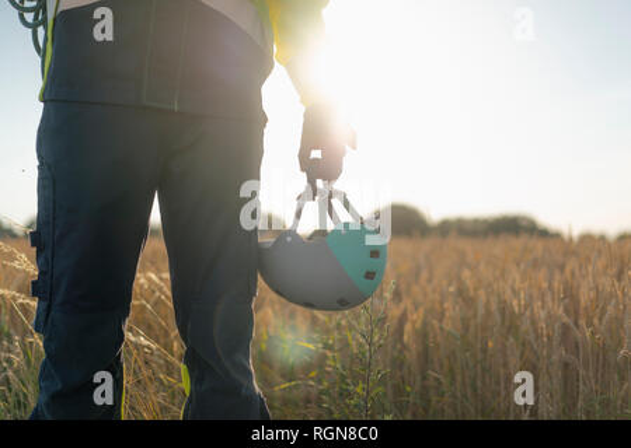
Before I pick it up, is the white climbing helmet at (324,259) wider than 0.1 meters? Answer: yes
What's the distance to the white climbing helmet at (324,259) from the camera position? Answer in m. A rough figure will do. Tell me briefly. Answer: It's roughly 1.3 meters from the lens.
